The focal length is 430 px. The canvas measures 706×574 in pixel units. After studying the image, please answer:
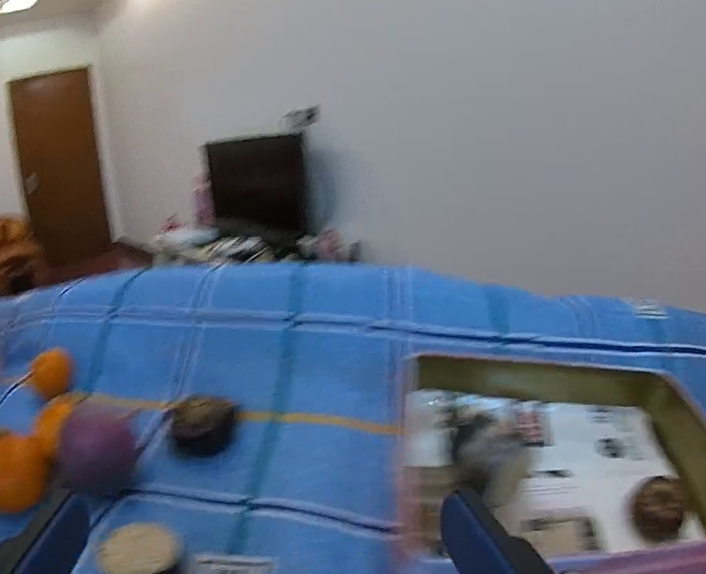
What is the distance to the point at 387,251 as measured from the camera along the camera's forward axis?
168.0 cm

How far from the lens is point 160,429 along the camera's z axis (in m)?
0.244

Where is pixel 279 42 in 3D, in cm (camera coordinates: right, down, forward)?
(-27.0, -116.3, 176.7)

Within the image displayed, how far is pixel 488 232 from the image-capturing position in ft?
4.458

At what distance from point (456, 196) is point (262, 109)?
1.114 meters

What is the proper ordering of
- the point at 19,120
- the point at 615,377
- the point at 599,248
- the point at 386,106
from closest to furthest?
the point at 615,377 → the point at 599,248 → the point at 386,106 → the point at 19,120

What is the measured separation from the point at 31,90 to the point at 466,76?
13.519 ft

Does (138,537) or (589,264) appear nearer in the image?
(138,537)

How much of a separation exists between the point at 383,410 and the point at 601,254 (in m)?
1.104

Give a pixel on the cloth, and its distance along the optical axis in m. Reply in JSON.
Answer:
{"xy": [310, 347], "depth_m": 0.303}

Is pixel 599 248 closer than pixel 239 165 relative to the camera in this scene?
Yes

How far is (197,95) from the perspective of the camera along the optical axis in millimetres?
2358

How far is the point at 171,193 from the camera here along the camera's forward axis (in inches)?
115.47

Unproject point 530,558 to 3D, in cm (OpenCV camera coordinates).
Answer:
(4.0, 5.2, 7.0)

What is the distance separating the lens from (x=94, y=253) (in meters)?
3.955

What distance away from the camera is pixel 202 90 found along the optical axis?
2306mm

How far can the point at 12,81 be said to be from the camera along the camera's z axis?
2.914 m

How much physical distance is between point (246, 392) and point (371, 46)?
60.93 inches
